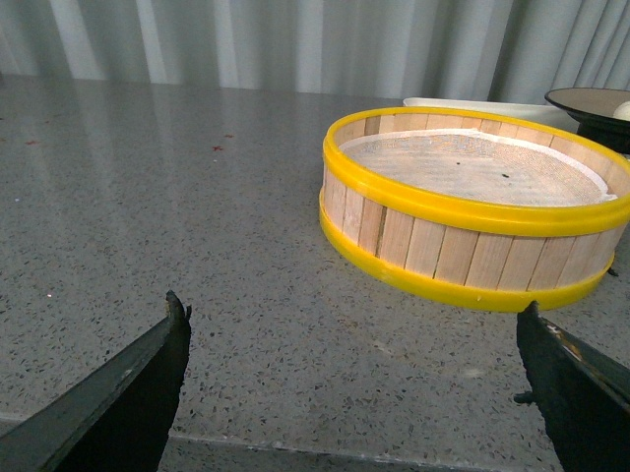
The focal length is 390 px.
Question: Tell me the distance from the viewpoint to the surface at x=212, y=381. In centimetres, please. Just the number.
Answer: 17.9

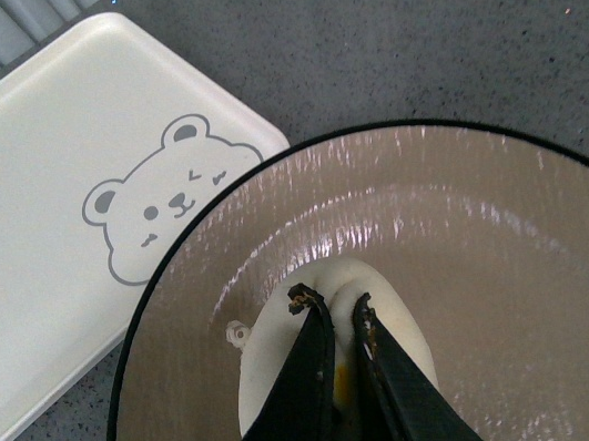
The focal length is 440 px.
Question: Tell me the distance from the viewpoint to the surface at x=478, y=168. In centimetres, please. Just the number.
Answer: 18.9

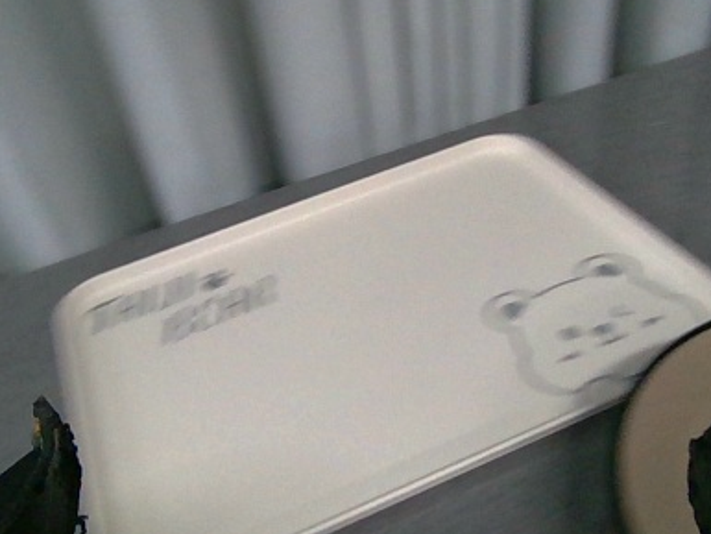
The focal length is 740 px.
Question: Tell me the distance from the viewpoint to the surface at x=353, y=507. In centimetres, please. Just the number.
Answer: 36.6

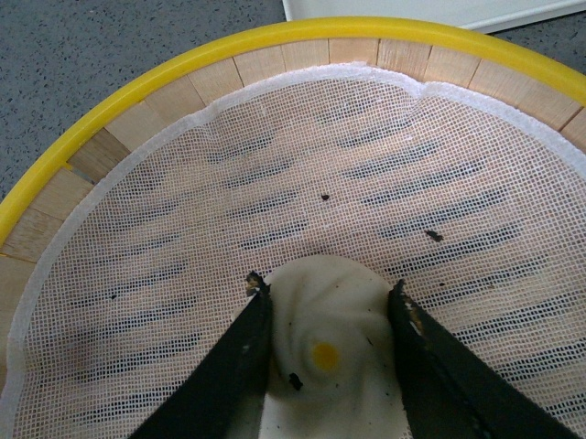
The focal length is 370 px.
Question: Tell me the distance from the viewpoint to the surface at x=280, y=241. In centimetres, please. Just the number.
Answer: 13.6

